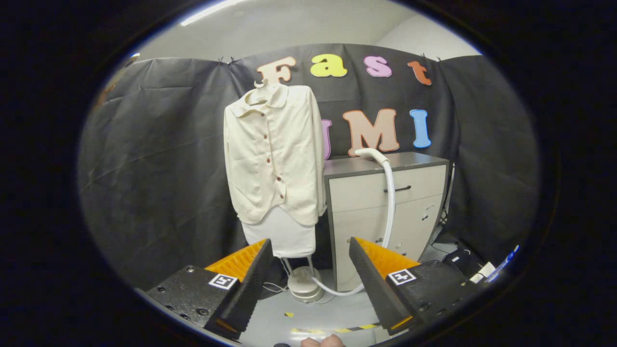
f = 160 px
1. I need to know: is the hanging shirt at (272, 154) nearer the camera than the spot at (317, 66) is? Return a boolean.
true
2. From where the camera is, is the spot at (324, 250) the more distant one compared to the spot at (417, 242)? Return a boolean.
true
3. Under 40 cm from the camera, the spot at (358, 148)? Return a boolean.
false
4. Which of these is closer to the viewer: the spot at (312, 121) or the spot at (434, 250)?
the spot at (312, 121)
5. Camera distance of the spot at (244, 172) in centimeters?
roughly 59.1 cm
